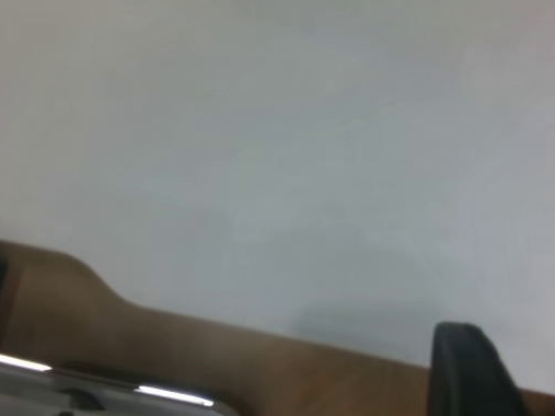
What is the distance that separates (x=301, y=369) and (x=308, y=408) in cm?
6.1

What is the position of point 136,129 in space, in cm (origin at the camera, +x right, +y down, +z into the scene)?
(-10.0, -5.5, 46.8)

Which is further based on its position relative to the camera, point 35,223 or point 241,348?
point 241,348

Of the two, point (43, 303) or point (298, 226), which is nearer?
point (298, 226)

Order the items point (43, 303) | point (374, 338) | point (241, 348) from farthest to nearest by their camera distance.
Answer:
point (43, 303), point (241, 348), point (374, 338)

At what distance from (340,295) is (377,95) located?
0.143 metres

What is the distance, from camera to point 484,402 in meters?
0.097

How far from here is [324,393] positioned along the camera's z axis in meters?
1.048

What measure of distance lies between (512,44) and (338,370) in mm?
684

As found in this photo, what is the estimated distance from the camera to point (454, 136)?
1.545 ft

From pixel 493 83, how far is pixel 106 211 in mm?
285

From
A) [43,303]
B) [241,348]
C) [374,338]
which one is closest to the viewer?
[374,338]

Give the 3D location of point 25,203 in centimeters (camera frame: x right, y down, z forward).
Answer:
(-17.5, -0.3, 46.0)

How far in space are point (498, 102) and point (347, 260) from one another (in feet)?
0.506

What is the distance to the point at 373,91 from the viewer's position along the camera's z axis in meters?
0.474

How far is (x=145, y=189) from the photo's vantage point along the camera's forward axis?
46.2 centimetres

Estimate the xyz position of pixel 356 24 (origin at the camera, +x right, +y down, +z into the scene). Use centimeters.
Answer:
(5.6, -13.2, 48.0)

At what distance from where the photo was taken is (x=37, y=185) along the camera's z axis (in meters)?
0.461

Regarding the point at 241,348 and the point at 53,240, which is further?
the point at 241,348

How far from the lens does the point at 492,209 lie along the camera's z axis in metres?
0.464

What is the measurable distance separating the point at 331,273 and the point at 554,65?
0.216 meters

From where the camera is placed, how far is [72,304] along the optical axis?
1.284 m

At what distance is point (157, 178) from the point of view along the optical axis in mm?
464
